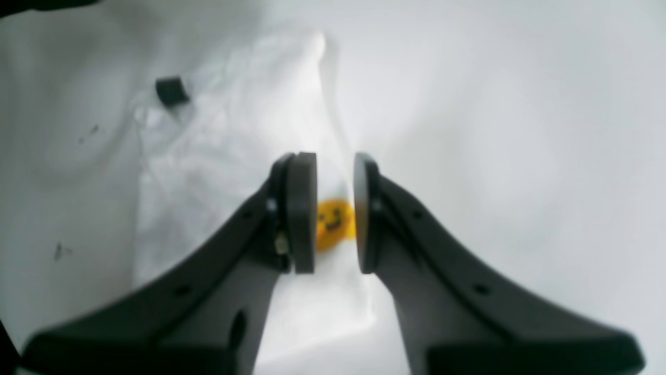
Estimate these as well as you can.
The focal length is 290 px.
Question: If you stretched a string from the surface at 358,288 straight to the surface at 73,208, how long would it be?
Answer: 0.261 m

Question: If you stretched a string from the surface at 328,198 straight to the surface at 267,206, how long would it be?
Answer: 0.131 m

Question: If you stretched a string from the surface at 284,93 straight to the surface at 384,275, how long would it be?
Answer: 0.209 m

Question: Hey, which is nearer the camera, the surface at 267,206 or the surface at 73,208?
Answer: the surface at 267,206

Question: I need to know which is nearer the camera, the surface at 384,275 or the surface at 322,272.
Answer: the surface at 384,275

Question: Which is closest to the camera between the surface at 284,93 and the surface at 358,288?
Answer: the surface at 358,288

